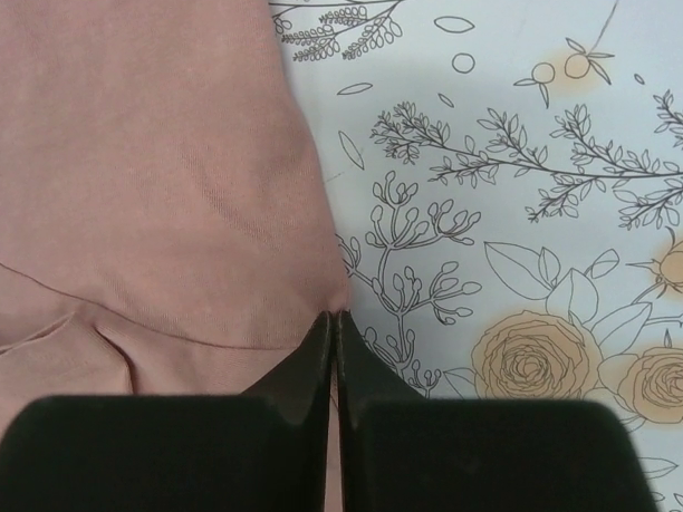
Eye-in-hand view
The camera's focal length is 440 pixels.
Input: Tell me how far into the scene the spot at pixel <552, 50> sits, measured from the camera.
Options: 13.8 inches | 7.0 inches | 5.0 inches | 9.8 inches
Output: 5.0 inches
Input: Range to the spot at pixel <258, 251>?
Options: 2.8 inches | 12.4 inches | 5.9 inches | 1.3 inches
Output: 5.9 inches
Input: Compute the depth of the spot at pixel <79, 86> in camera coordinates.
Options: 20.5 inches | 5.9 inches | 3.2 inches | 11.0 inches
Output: 5.9 inches
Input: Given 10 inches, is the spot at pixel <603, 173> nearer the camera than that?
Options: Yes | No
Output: Yes
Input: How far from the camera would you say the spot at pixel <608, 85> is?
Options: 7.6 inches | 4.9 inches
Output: 4.9 inches
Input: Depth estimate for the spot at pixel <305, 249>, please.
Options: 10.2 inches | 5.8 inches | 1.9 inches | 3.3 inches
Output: 5.8 inches
